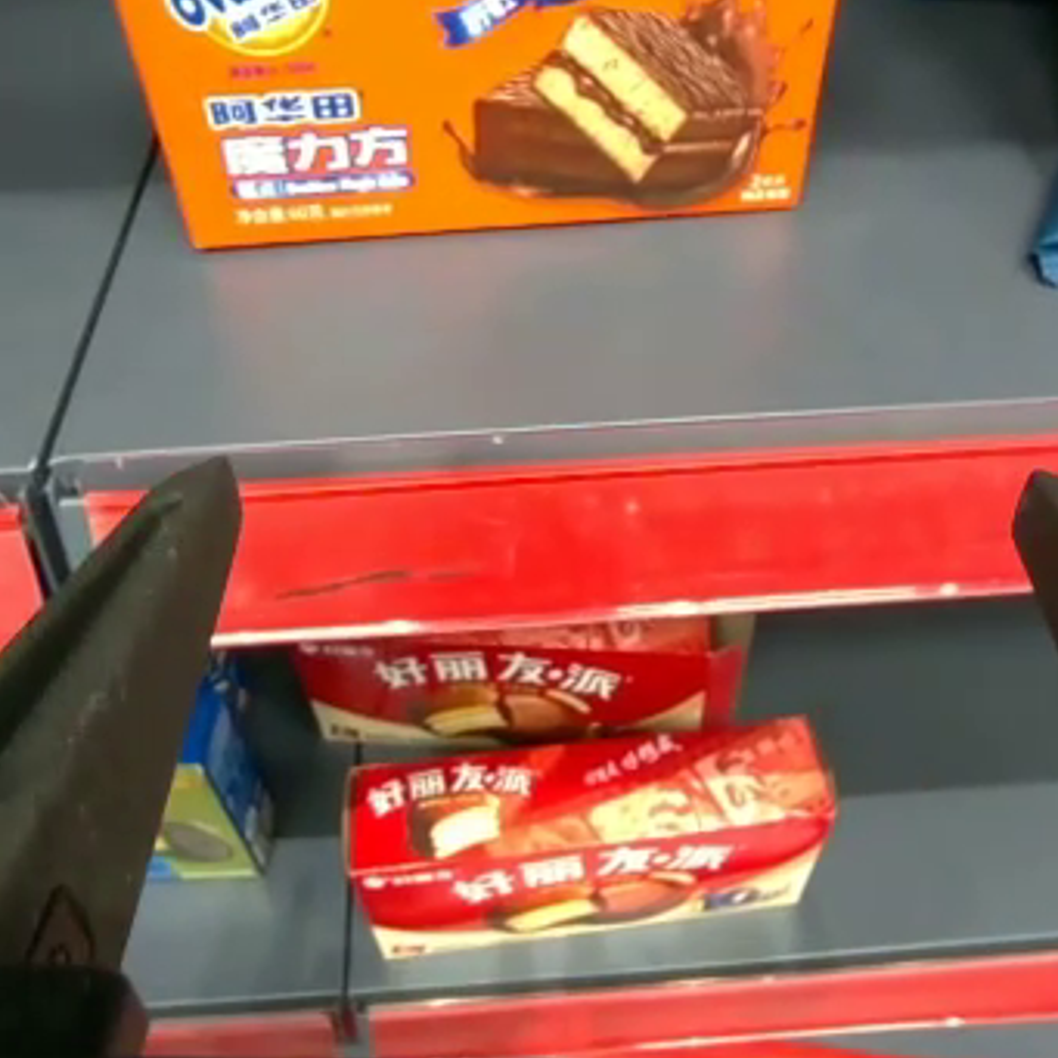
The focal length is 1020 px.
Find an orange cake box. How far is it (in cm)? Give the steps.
Location: (476, 94)
Edges: (150, 108), (817, 108)
Apparent span = 817 − 150 = 667 px
Real span ≈ 17.9 cm
Distance = focal length × real span / apparent span = 1020 × 17.9 / 667 = 27.4 cm
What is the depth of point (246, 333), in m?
0.27
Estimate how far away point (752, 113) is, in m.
0.28
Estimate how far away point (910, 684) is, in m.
0.72
